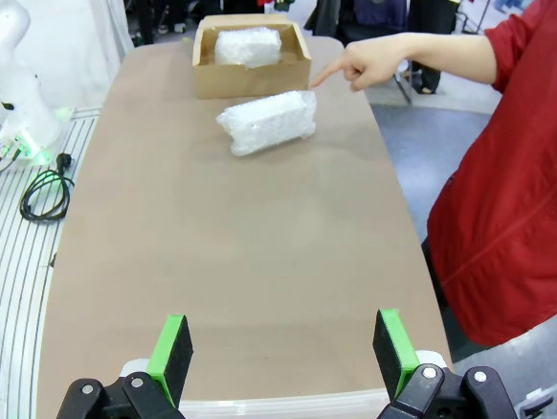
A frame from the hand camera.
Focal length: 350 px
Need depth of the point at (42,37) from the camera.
~5 ft

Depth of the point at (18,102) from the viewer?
~2 ft

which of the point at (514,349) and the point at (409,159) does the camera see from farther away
the point at (409,159)

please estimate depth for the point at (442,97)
~8 ft

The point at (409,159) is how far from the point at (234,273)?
~6 ft

